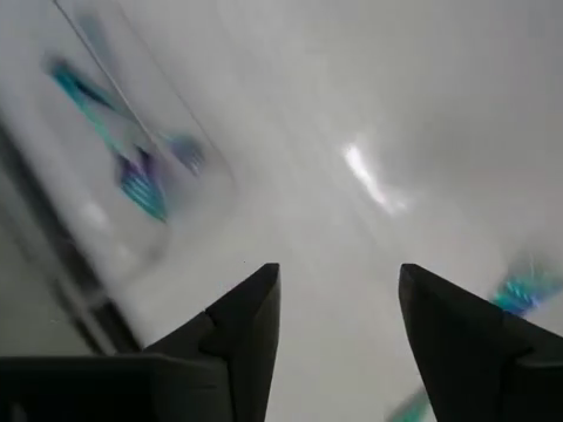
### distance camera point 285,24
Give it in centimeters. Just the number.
34.3

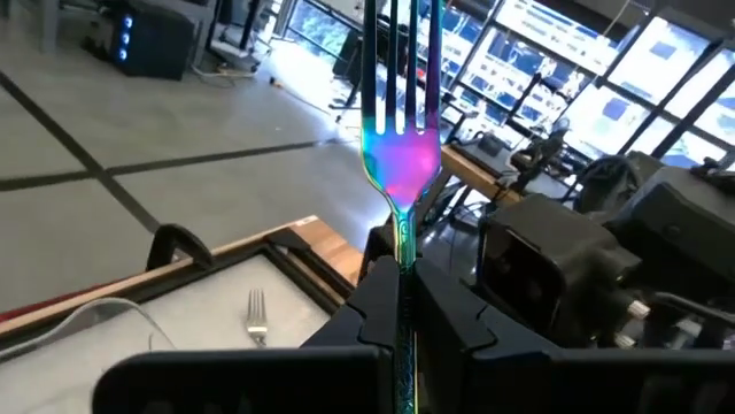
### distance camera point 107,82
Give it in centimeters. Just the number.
273.3

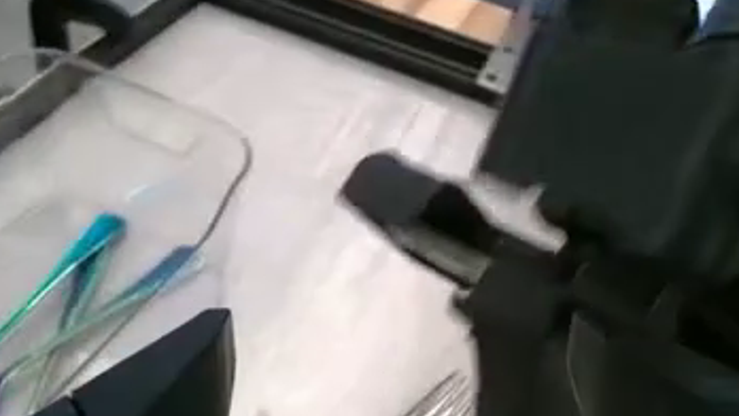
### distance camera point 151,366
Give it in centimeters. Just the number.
8.2

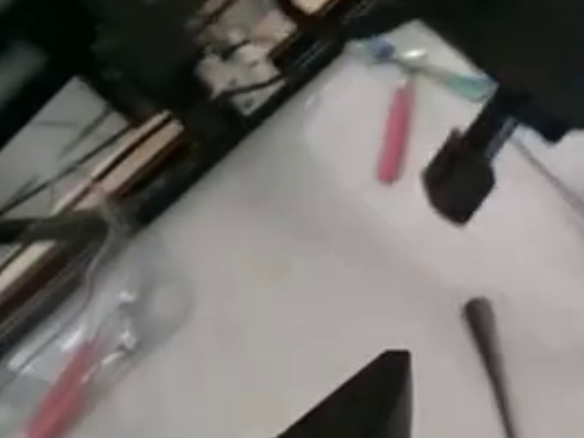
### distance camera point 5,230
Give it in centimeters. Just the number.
74.9

